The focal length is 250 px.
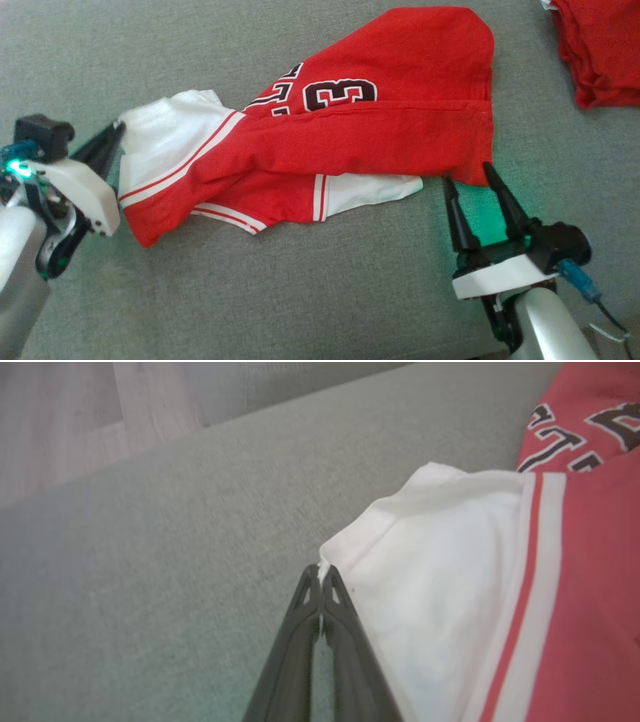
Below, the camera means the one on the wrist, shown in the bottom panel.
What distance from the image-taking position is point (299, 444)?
17.8 centimetres

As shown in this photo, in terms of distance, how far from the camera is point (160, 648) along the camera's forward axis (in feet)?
0.360

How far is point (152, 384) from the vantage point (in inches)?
34.40

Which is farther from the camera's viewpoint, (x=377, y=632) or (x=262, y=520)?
(x=262, y=520)

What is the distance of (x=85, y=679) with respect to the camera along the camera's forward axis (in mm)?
105

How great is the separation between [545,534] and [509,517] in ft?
0.056

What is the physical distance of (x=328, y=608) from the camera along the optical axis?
0.262 feet

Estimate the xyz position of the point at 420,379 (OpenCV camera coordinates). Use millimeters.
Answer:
(95, -165, 225)

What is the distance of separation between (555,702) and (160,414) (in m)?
1.068

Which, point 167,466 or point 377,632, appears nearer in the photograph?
point 377,632

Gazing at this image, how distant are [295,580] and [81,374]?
1.457 meters

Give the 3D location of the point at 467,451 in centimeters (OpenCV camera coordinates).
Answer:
(10.2, -7.0, 16.5)

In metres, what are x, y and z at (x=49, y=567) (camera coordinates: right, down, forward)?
(-0.160, 0.009, 0.135)

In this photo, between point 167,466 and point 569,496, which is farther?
point 167,466

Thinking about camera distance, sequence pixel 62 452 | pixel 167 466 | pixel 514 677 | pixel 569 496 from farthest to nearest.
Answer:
pixel 62 452, pixel 167 466, pixel 569 496, pixel 514 677

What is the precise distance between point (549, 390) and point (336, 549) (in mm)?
211

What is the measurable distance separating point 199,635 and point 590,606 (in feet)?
0.534

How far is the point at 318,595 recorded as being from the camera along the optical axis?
85 millimetres

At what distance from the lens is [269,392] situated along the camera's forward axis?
0.332 m

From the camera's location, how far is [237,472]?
0.165 m

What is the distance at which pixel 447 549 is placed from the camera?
0.114 m

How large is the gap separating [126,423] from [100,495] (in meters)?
0.865

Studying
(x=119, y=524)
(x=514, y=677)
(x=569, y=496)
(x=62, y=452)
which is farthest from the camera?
(x=62, y=452)
